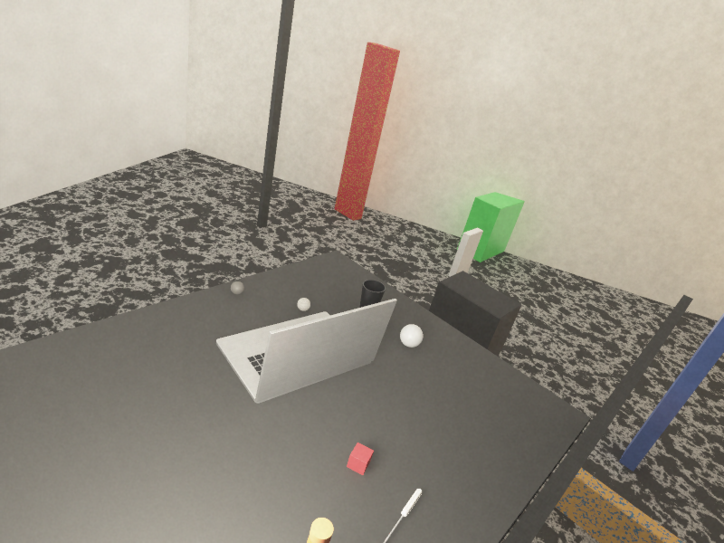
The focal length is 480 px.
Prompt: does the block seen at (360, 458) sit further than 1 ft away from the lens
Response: Yep

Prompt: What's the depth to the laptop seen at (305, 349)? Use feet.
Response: 3.5 ft

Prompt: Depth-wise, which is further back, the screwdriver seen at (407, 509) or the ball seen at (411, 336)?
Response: The ball

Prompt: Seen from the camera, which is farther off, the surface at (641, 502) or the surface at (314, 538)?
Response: The surface at (641, 502)

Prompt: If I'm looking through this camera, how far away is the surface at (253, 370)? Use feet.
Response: 3.8 ft

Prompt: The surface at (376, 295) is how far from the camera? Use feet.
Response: 4.7 ft

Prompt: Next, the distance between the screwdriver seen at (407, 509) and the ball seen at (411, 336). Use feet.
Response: 1.7 ft

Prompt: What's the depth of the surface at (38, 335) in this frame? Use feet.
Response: 7.1 ft

